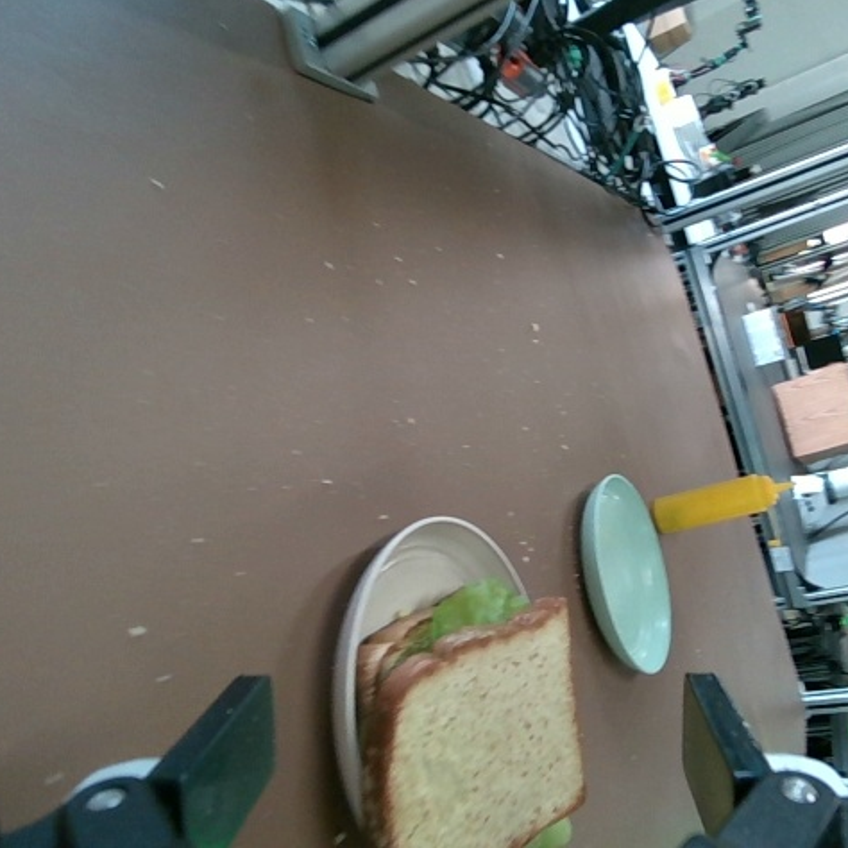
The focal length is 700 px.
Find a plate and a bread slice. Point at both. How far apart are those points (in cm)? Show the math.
Plate: pixel (623, 566), depth ≈ 72.8 cm
Bread slice: pixel (473, 757), depth ≈ 32.7 cm
Offset across the image ≈ 12.8 cm
Depth offset = 72.8 - 32.7 = 40.1 cm
Distance = √(offset across the image² + depth offset²) = √(12.8² + 40.1²) = 42.1 cm
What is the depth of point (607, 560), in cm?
69.1
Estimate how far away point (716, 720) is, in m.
0.126
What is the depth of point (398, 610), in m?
0.382
